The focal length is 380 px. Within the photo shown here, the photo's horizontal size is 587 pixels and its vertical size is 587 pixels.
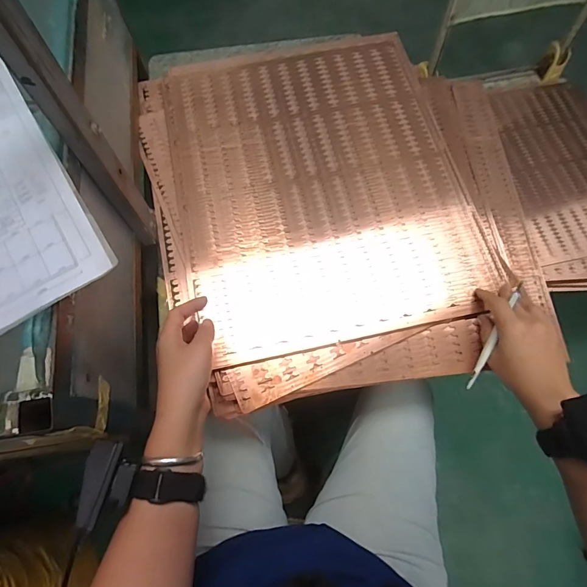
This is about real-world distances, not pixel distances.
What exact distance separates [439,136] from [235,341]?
0.438 meters

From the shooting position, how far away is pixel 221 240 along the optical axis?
0.522 meters

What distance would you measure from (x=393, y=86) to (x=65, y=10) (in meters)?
0.460

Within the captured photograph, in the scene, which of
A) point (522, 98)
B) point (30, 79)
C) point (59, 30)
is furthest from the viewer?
point (522, 98)

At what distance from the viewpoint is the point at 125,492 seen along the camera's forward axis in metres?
0.309

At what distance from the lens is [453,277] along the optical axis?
0.502 meters

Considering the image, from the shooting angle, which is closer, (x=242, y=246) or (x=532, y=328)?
(x=532, y=328)

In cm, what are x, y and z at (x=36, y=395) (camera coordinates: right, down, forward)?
(-19.0, 7.6, 28.0)

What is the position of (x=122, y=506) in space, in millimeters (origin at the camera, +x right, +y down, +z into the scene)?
(-139, 173, 306)

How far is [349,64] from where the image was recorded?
2.073 ft

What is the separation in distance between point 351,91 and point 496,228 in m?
0.316

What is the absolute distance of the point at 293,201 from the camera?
0.543m

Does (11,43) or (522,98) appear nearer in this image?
(11,43)

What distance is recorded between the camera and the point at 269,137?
0.582 meters

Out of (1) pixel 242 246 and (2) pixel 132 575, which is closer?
(2) pixel 132 575

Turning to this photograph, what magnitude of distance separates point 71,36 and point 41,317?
0.317 metres

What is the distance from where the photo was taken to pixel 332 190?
550 millimetres

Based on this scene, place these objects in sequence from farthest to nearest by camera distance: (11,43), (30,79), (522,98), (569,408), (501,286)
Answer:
(522,98)
(501,286)
(569,408)
(30,79)
(11,43)

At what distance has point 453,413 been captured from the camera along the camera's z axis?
93.7 centimetres

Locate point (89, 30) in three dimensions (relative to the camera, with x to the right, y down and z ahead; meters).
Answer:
(-0.248, -0.319, 0.456)

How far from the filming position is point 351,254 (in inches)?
20.23

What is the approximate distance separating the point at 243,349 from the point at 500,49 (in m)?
1.438

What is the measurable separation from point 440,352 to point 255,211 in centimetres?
31.5
